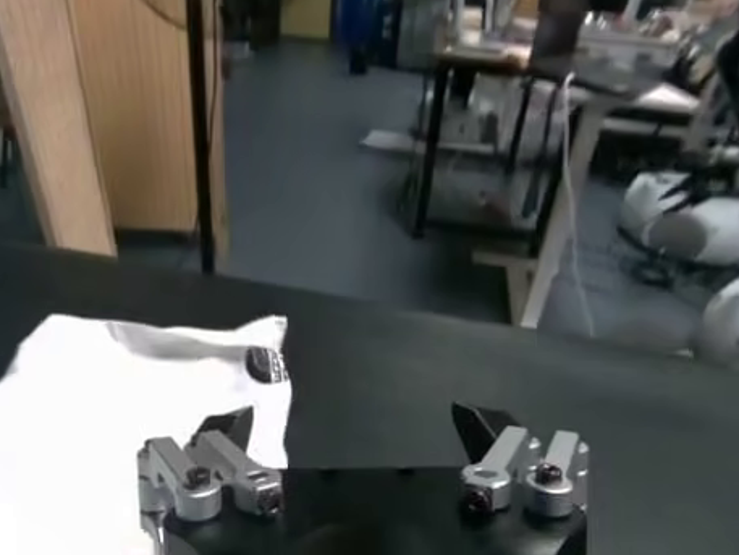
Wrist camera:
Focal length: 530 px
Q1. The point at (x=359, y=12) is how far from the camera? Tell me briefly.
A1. Roughly 18.8 ft.

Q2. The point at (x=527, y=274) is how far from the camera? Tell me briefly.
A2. Roughly 6.8 ft.

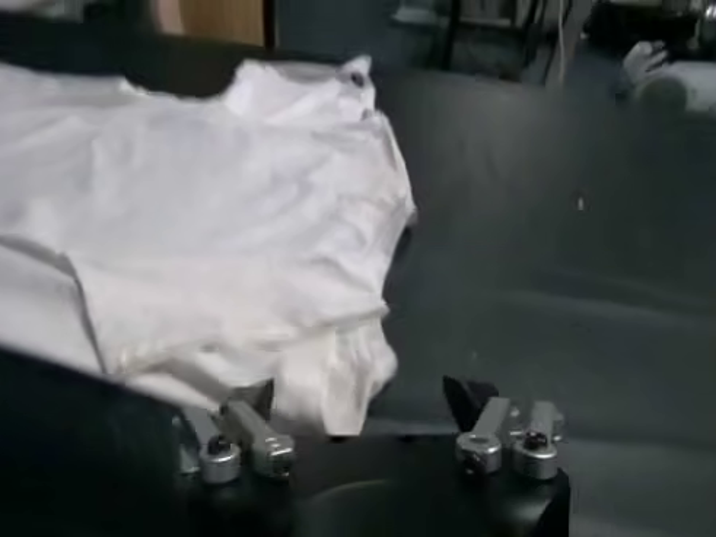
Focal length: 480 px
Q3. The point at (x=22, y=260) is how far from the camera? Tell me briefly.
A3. Roughly 1.1 ft.

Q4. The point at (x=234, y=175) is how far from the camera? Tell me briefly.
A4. Roughly 1.4 ft.

